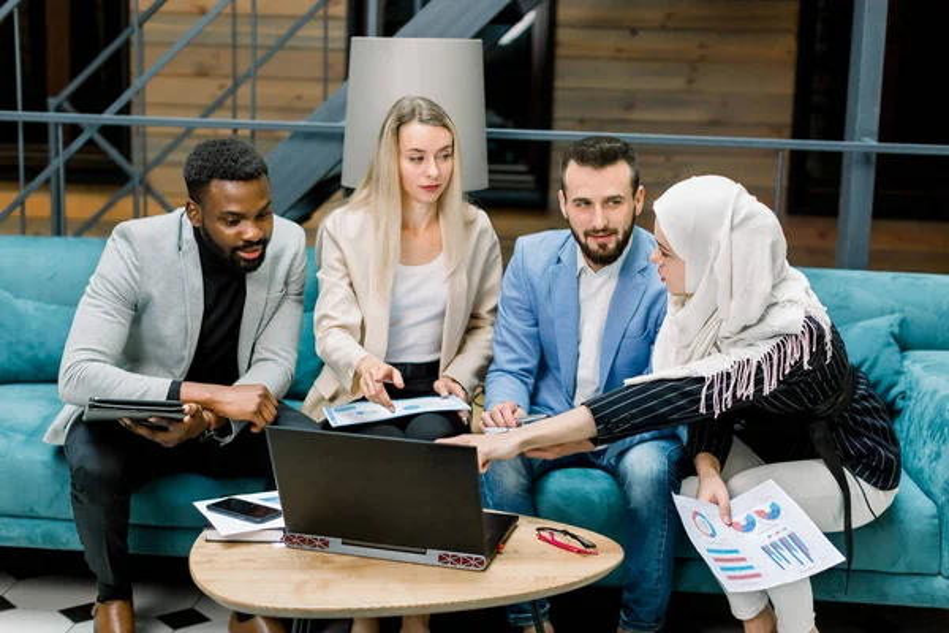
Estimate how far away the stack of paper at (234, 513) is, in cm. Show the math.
Opposite edges: (193, 506), (279, 497)
Actual span ≈ 15.5 cm
Span in the image = √((279 - 193)² + (506 - 497)²) = 86 px
Focal length ≈ 1240 px
Depth = focal length · actual span / span in the image = 1240 · 15.5 / 86 = 223.5 cm
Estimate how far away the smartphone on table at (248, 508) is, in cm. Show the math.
Opposite edges: (213, 502), (278, 518)
Actual span ≈ 12.4 cm
Span in the image = √((278 - 213)² + (518 - 502)²) = 67 px
Depth = focal length · actual span / span in the image = 1240 · 12.4 / 67 = 229.5 cm
